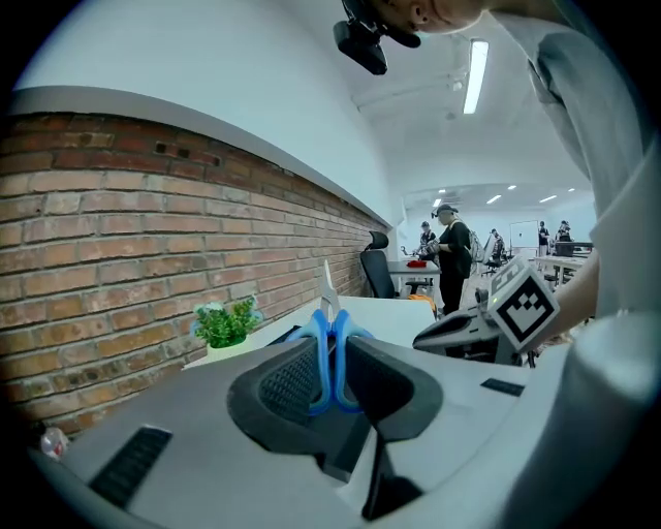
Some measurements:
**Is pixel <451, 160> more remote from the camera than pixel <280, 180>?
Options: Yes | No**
Yes

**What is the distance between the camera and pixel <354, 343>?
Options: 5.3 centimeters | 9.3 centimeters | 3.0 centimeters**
9.3 centimeters

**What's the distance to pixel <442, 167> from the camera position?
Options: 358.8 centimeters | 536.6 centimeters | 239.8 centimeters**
239.8 centimeters

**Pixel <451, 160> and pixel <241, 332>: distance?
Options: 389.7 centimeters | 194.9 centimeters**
389.7 centimeters

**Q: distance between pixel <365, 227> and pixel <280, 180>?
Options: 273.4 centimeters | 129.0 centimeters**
129.0 centimeters

